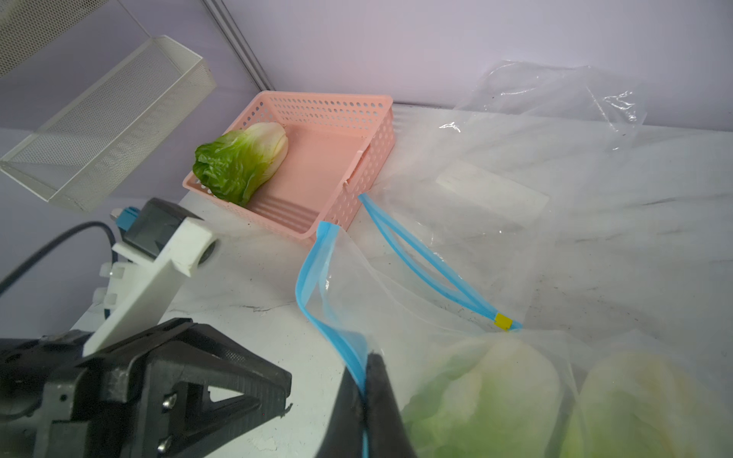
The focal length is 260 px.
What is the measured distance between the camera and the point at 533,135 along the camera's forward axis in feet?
1.259

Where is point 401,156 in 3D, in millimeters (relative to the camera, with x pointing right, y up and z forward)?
(70, 110, 449)

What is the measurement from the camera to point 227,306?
1.346ft

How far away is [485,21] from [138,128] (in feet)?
1.885

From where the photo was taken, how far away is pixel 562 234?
303mm

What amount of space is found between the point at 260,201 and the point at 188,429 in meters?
0.418

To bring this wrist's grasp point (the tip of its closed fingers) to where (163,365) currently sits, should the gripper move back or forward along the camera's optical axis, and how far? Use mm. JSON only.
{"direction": "forward", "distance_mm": 36}

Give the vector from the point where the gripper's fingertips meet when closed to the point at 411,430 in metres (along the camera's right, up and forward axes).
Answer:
(0.046, -0.131, 0.146)

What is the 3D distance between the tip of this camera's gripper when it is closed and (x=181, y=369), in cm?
10.5

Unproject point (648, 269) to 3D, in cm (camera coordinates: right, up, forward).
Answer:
(29.2, -4.3, 26.0)

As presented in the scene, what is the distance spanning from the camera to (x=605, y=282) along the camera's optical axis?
267mm

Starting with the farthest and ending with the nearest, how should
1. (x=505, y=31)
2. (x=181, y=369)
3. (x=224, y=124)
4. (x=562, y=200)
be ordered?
(x=224, y=124)
(x=505, y=31)
(x=562, y=200)
(x=181, y=369)

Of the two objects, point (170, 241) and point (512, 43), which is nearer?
point (170, 241)

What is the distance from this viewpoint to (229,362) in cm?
15.6

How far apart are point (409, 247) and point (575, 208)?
0.670 feet

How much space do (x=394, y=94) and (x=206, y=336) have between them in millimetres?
527

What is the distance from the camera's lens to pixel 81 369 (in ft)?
0.400

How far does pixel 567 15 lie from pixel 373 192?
32.3 cm

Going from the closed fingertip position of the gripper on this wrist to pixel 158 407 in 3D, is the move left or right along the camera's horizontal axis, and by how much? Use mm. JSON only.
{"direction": "left", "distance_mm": 101}

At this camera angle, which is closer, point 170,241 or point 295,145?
point 170,241

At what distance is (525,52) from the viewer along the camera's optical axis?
1.204 feet

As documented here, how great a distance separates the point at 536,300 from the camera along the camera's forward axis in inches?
10.96

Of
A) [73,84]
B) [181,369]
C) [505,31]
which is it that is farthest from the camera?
[73,84]

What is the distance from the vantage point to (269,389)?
156 mm

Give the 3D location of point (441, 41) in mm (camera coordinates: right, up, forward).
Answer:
(128, 275, 415)

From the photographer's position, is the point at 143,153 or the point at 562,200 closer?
the point at 562,200
